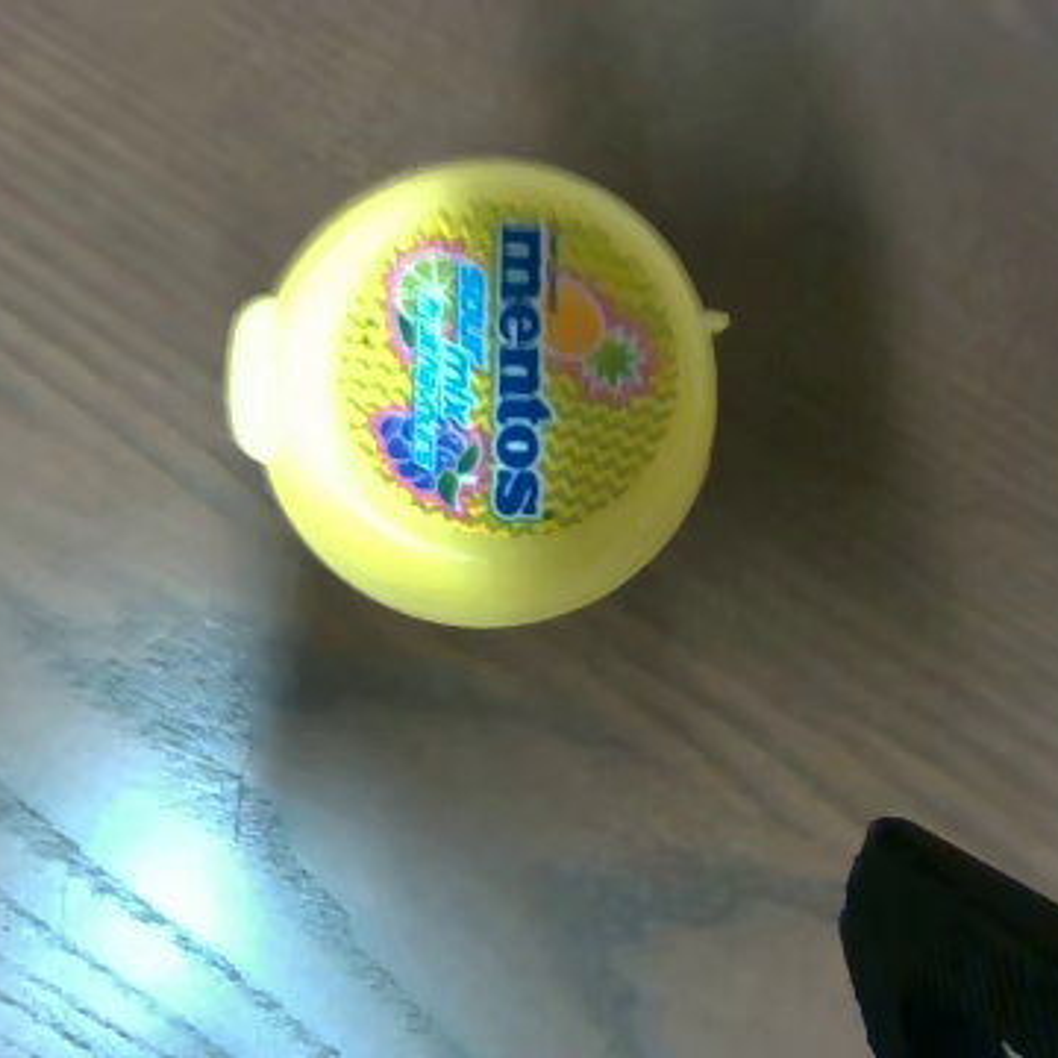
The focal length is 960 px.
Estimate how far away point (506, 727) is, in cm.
19.4
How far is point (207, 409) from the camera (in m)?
0.198
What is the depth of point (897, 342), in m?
0.202
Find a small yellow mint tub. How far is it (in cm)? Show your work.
Location: (474, 351)
Edge pixels: (338, 216), (636, 573)
Size in the image = √((636 − 338)² + (573 − 216)²) = 465 px
Physical size ≈ 5.4 cm
Depth = focal length × physical size ÷ size in the image = 960 × 5.4 ÷ 465 = 11.1 cm
